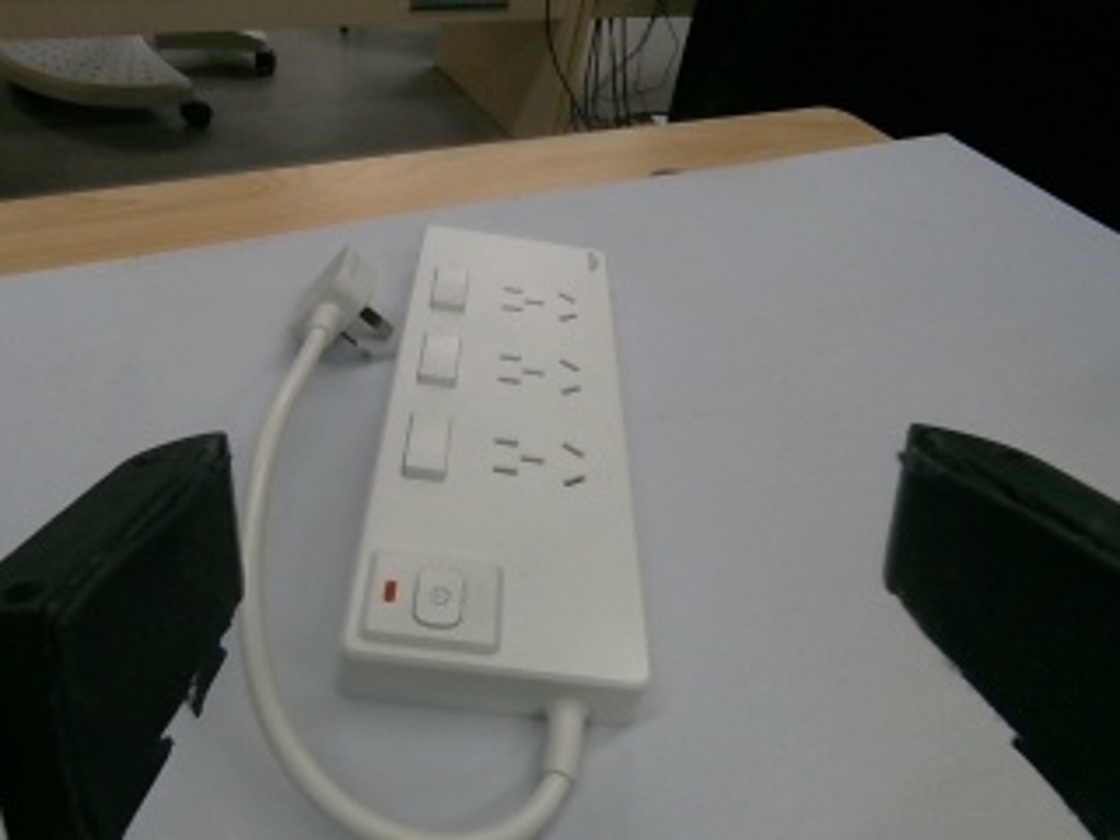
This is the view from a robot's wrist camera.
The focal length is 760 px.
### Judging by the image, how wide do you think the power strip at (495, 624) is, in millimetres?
Around 84 millimetres across.

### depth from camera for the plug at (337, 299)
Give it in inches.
11.5 inches or so.

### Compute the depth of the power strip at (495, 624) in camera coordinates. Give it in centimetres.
I'd say 21.1 centimetres.

